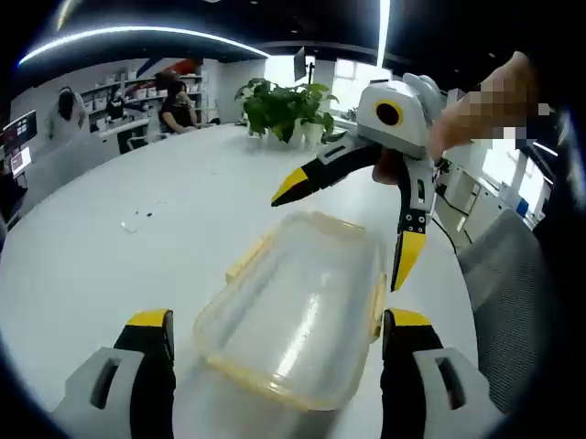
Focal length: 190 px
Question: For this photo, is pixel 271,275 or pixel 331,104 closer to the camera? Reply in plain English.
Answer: Pixel 271,275, by the look of it.

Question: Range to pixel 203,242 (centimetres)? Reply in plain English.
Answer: The depth is 25.3cm.

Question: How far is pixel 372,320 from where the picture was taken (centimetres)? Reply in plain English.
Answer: Pixel 372,320 sits about 11.3cm away.

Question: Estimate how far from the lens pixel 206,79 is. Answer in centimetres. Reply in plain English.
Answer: Depth: 434.0cm.

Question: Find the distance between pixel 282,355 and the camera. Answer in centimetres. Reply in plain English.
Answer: Estimated at 14.6cm.

